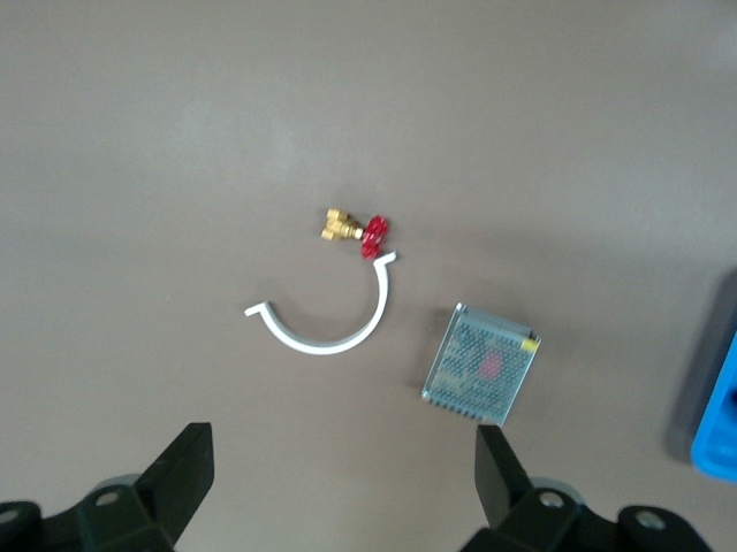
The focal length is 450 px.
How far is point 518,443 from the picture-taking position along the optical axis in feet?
1.91

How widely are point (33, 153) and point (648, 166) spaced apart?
745 millimetres

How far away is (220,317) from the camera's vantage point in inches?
22.86

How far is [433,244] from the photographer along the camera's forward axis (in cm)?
54.2

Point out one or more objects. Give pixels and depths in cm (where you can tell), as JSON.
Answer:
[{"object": "grey mesh box", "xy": [483, 370]}, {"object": "red-handled valve", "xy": [355, 230], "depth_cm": 52.2}, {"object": "white curved clip", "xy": [321, 349], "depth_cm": 55.6}]

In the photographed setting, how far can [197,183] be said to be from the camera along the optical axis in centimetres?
54.9

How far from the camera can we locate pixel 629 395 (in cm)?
56.0

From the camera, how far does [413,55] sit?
504mm

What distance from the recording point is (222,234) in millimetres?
559

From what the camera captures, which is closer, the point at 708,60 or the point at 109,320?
the point at 708,60

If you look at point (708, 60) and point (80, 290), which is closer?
point (708, 60)

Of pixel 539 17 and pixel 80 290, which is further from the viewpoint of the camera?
pixel 80 290

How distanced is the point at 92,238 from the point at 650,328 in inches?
28.01

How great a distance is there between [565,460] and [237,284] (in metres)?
0.49

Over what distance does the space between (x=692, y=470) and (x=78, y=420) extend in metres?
0.83

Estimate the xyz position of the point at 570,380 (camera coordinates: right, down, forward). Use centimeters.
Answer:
(25.1, 12.6, 56.2)

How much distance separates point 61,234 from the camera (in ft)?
1.89

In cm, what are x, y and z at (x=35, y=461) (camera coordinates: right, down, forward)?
(-49.0, 26.3, 64.3)
